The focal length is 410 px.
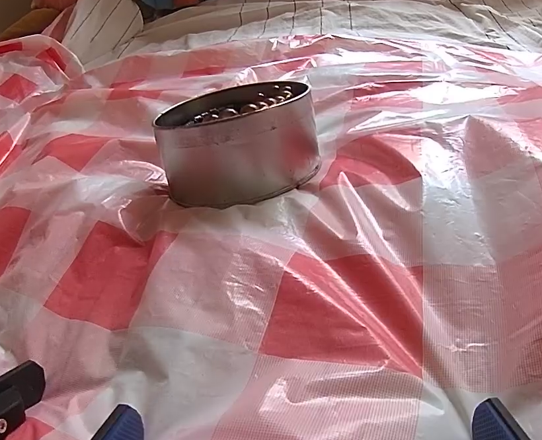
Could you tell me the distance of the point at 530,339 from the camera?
0.106m

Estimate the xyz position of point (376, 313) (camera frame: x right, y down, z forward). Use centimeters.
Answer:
(3.8, 3.3, 14.0)

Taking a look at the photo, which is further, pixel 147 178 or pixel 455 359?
pixel 147 178

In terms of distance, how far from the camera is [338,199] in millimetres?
198

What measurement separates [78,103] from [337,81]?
0.793 ft

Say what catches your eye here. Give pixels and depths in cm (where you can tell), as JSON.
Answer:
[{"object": "sheet", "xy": [372, 316], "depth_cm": 14.0}, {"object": "beads", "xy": [250, 106]}, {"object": "striped bedsheet", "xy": [340, 11], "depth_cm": 70.0}]

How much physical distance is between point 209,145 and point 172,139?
0.92 inches

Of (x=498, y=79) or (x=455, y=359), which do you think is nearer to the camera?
(x=455, y=359)

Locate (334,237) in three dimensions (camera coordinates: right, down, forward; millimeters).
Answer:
(27, 7, 176)

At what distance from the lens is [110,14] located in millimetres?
748

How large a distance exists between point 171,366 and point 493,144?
0.186 m

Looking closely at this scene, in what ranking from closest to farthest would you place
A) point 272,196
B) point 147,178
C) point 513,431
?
1. point 513,431
2. point 272,196
3. point 147,178

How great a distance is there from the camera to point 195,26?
76.9 cm

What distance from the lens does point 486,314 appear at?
12.3 cm

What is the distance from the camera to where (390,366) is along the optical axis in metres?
0.117

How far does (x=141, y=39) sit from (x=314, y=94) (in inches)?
23.88

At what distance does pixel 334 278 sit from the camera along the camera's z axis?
0.159m

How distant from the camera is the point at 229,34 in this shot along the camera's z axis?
713mm
